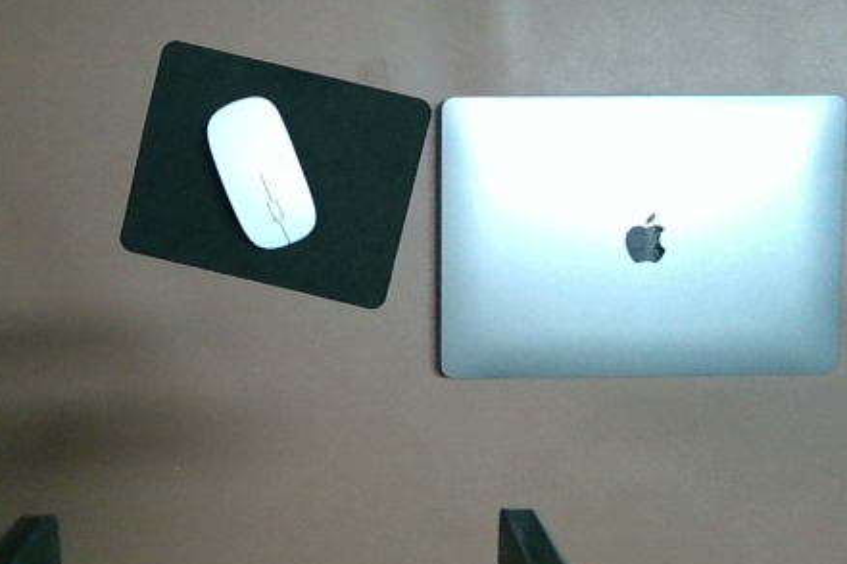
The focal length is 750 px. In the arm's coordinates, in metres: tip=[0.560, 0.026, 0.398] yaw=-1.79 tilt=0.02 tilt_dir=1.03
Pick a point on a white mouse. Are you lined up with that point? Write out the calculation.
White mouse: pixel (262, 177)
Going straight down, the gripper lands at: (327, 286)
Error right in the image ≈ -0.045 m
Error up in the image ≈ 0.083 m
Image right, in the arm's axes = (cos(yaw), sin(yaw)) = (cos(-1.79), sin(-1.79)) = (-0.217, -0.976)
Image up, in the arm's axes = (-sin(yaw), cos(yaw)) = (0.976, -0.217)
Move = error right * image right + error up * image up = -0.045 * (-0.217, -0.976) + 0.083 * (0.976, -0.217) = (0.091, 0.026) m
New position = tip + move = (0.560, 0.026) + (0.091, 0.026) = (0.651, 0.052) m
Distance to move = sqrt(0.091^2 + 0.026^2) = 0.095 m
Lined up (within 0.02 m)? 0.095 >= 0.02, so no
